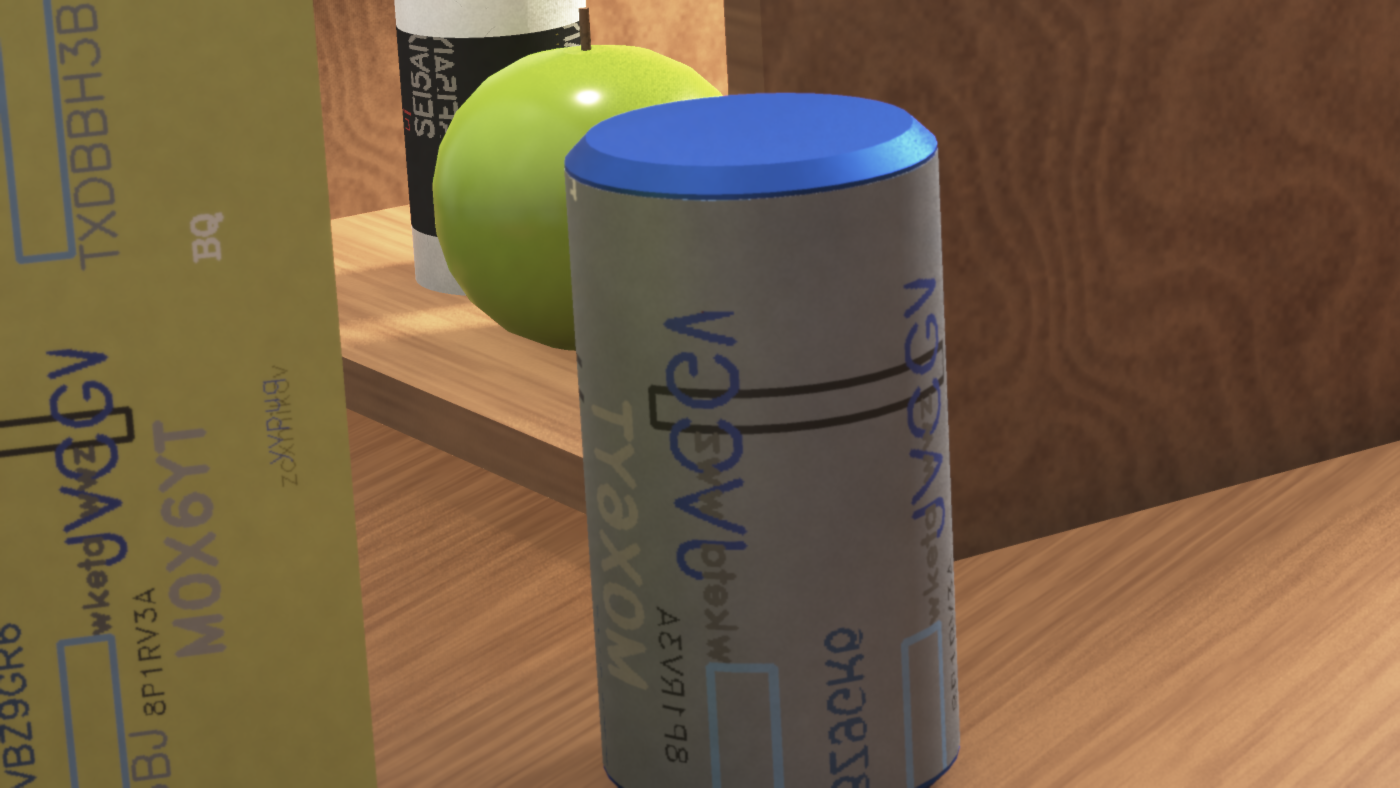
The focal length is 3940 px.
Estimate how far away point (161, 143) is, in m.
0.611
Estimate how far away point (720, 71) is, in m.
1.176
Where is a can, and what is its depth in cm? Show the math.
Pixel: (766, 443)
Edge pixels: (582, 450), (948, 436)
Apparent span = sqrt((948 - 582)^2 + (450 - 436)^2) = 366 px
Actual span ≈ 6.5 cm
Distance = focal length * actual span / apparent span = 3940 * 6.5 / 366 = 70.0 cm
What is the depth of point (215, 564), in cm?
63.1
